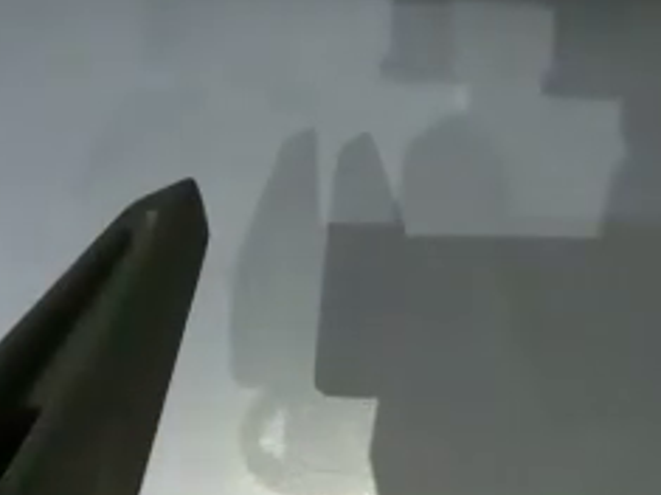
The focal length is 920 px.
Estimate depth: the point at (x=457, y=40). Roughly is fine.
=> 8 inches
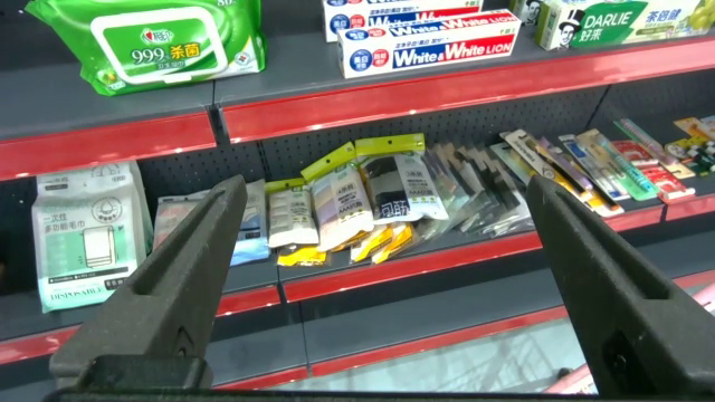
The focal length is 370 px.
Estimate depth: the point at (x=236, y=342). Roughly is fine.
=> 40 inches
